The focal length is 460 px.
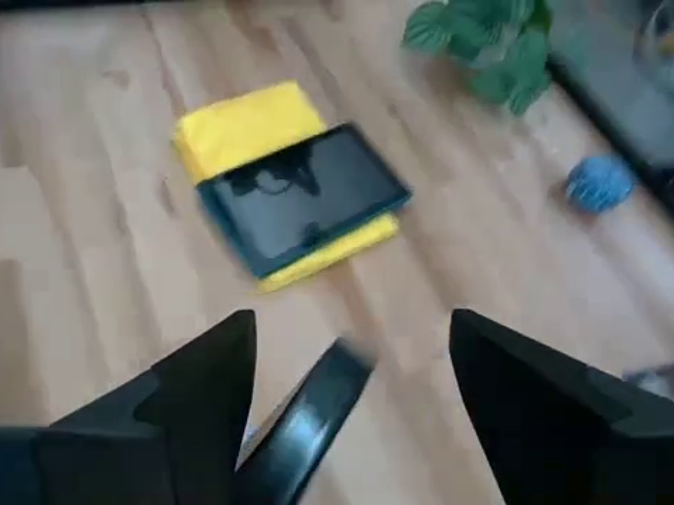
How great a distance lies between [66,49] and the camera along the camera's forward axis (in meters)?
0.471

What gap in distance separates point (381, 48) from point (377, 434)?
0.483m

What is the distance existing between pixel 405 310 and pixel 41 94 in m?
0.415

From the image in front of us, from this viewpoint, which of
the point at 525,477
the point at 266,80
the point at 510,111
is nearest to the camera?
the point at 525,477

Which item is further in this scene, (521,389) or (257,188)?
(257,188)

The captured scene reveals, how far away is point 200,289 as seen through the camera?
0.386m

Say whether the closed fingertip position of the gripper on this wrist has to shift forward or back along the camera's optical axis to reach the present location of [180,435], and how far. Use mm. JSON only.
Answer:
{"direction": "back", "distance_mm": 52}

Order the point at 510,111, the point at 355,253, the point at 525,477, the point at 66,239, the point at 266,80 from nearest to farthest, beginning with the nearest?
the point at 525,477 < the point at 66,239 < the point at 355,253 < the point at 266,80 < the point at 510,111

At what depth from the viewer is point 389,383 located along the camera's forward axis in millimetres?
391

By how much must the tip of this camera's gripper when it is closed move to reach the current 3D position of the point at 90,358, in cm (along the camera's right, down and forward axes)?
(-19.4, 6.2, 22.7)

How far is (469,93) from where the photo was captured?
0.612 metres

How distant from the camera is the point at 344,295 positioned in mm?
420

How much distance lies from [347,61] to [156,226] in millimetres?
331

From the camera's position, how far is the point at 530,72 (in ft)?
1.772

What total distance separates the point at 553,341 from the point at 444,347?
4.75 inches

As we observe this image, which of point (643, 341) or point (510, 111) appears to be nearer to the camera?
point (643, 341)

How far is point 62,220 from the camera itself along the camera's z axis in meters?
0.381

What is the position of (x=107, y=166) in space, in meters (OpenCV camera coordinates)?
(-0.217, -0.081, 0.419)

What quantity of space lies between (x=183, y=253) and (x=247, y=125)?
15.4cm

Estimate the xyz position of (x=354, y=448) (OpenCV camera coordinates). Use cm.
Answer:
(1.4, 15.4, 35.8)

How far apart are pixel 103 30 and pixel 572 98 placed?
0.624 meters

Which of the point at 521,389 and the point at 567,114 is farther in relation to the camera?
the point at 567,114

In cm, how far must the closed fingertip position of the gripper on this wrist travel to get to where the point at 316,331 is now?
29.2

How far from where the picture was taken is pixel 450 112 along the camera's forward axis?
581mm

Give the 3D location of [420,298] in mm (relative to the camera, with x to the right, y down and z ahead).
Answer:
(79, 44, 440)

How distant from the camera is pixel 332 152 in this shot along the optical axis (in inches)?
18.92

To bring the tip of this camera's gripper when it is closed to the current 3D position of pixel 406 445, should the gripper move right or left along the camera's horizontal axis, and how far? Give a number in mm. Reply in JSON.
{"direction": "right", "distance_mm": 50}
